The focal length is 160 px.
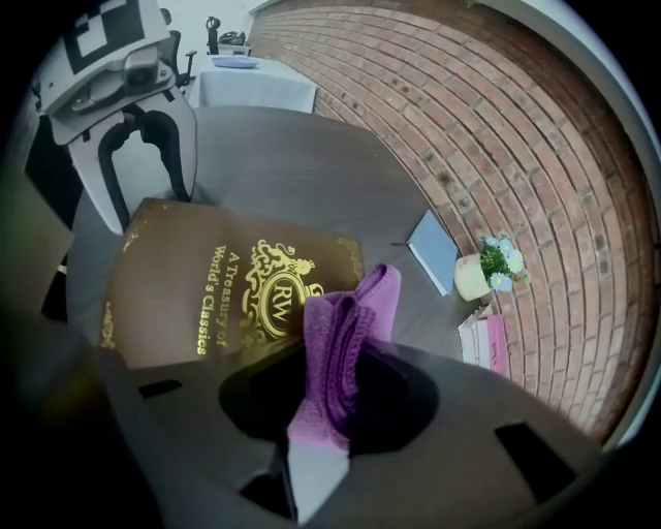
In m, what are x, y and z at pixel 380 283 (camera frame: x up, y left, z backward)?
(-0.016, -0.039, -0.112)

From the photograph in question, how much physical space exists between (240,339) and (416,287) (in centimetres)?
27.8

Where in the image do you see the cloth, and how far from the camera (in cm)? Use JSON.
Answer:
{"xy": [347, 336], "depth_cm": 8.7}

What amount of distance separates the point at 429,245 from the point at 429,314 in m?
0.156

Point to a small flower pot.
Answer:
(485, 271)

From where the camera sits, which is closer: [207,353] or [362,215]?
[207,353]

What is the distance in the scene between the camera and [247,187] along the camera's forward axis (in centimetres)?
18.6

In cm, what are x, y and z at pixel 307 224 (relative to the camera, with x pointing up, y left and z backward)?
(5.0, 2.8, -20.6)

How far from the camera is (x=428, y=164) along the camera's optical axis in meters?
0.413

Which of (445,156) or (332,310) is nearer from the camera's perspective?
(332,310)

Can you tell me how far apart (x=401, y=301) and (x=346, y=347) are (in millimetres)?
182

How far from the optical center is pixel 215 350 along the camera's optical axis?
0.081 m

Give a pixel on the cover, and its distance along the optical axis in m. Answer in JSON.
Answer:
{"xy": [186, 288], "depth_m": 0.086}

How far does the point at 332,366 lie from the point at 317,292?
0.197ft

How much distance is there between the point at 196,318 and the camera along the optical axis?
8.3 centimetres

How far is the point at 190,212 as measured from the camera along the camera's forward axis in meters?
0.103

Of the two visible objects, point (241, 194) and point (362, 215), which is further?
point (362, 215)

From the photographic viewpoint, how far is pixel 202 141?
0.584 feet

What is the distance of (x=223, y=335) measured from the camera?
8.7 cm

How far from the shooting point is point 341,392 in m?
0.068
